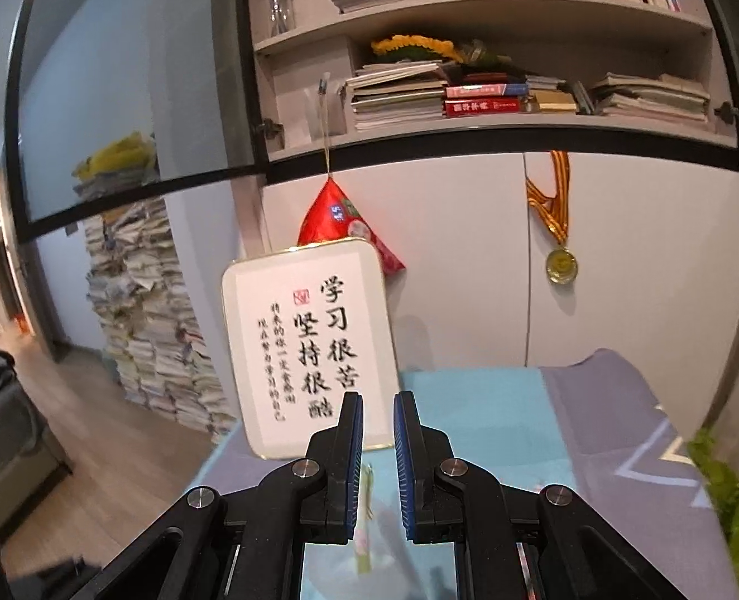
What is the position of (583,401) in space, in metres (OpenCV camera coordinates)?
(0.276, 0.129, 0.367)

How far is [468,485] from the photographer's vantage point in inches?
2.72

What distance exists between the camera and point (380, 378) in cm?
37.3

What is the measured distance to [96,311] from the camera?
1204 millimetres

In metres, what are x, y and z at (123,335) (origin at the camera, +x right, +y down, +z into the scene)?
(-1.050, 0.140, 1.190)

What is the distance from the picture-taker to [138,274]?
98.1 cm

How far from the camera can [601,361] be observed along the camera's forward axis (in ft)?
1.443

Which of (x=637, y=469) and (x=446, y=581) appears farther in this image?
(x=637, y=469)

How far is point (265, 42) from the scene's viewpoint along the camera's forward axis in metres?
0.564

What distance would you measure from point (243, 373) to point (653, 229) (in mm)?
691

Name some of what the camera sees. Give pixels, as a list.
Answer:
- bookshelf (492,15)

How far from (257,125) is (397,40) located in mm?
339

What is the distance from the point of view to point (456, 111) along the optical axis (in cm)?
51.9

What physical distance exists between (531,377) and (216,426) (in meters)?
1.106

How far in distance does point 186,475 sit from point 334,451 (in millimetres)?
1230

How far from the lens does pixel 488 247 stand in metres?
0.575

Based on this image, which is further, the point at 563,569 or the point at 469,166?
the point at 469,166

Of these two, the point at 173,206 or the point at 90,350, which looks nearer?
the point at 173,206
